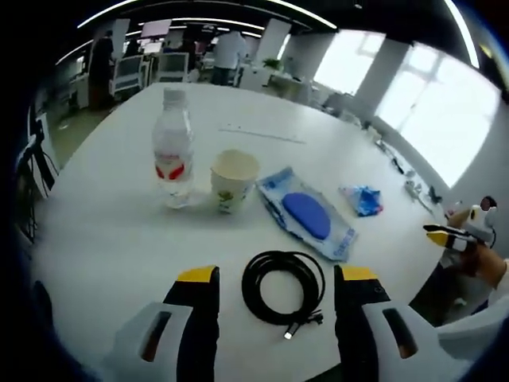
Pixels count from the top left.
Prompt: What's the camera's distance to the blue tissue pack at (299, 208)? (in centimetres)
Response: 30.9 centimetres

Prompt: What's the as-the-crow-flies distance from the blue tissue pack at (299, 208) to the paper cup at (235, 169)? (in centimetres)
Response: 14.0 centimetres

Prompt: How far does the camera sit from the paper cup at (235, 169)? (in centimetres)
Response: 23.6 centimetres

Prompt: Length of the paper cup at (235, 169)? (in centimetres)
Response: 9.5 centimetres

